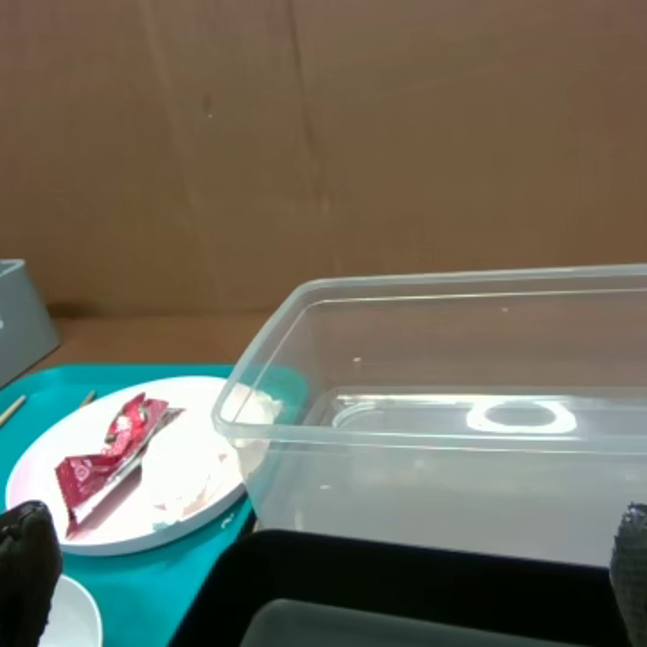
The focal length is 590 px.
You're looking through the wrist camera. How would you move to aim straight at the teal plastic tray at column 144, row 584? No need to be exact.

Slide 11 centimeters to the left and 20 centimeters down.

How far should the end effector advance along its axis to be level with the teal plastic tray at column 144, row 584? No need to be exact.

Something like 16 centimeters.

